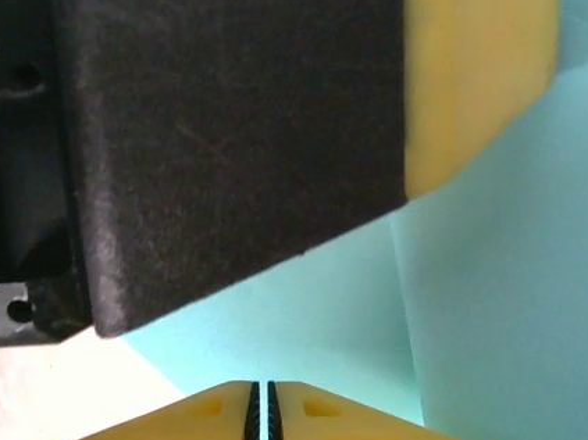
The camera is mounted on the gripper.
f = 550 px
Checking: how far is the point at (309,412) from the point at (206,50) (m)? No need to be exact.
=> 0.05 metres
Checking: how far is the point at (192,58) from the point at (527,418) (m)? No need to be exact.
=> 0.08 metres
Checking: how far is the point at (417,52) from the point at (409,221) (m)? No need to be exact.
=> 0.05 metres
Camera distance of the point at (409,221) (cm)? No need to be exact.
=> 10 centimetres
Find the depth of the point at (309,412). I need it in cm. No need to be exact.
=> 8 centimetres
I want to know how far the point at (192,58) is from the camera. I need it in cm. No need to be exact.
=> 5 centimetres
